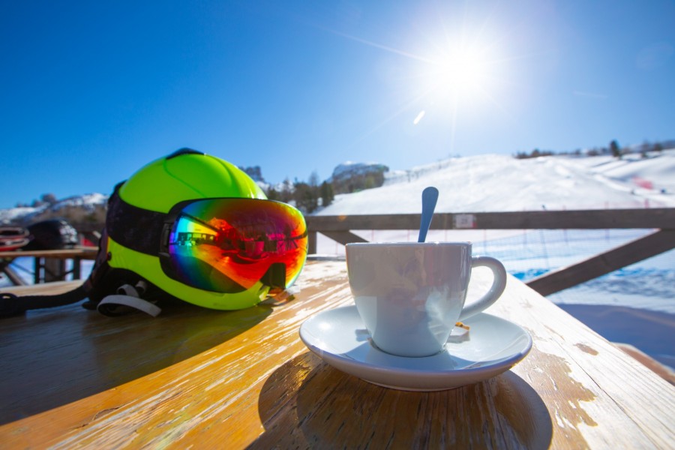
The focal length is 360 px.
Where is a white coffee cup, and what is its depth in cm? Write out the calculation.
Pixel: (415, 292)
Edges: (354, 295), (505, 284)
Apparent size = sqrt((505 - 354)^2 + (295 - 284)^2) = 151 px
Physical size ≈ 10.0 cm
Distance = focal length * physical size / apparent size = 360 * 10.0 / 151 = 23.8 cm
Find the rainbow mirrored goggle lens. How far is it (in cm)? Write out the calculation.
Pixel: (233, 244)
Edges: (163, 244), (307, 243)
Apparent size = sqrt((307 - 163)^2 + (244 - 243)^2) = 144 px
Physical size ≈ 15.4 cm
Distance = focal length * physical size / apparent size = 360 * 15.4 / 144 = 38.5 cm
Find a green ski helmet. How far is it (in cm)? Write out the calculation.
Pixel: (201, 195)
Edges: (109, 202), (303, 264)
Apparent size = sqrt((303 - 109)^2 + (264 - 202)^2) = 204 px
Physical size ≈ 22.8 cm
Distance = focal length * physical size / apparent size = 360 * 22.8 / 204 = 40.2 cm
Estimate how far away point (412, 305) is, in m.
0.231
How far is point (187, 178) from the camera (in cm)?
41.5
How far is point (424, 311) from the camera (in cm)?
23.1
